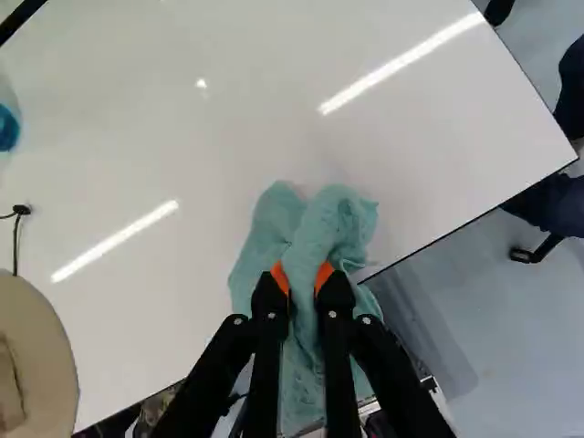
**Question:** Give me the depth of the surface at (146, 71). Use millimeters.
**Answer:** Around 285 millimeters

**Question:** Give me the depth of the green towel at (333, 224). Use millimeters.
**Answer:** Around 149 millimeters

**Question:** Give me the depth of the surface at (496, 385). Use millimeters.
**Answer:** Around 952 millimeters

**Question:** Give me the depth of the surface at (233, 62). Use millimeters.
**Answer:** Around 271 millimeters

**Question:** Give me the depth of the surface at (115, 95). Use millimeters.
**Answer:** Around 290 millimeters

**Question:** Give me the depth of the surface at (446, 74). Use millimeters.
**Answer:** Around 244 millimeters

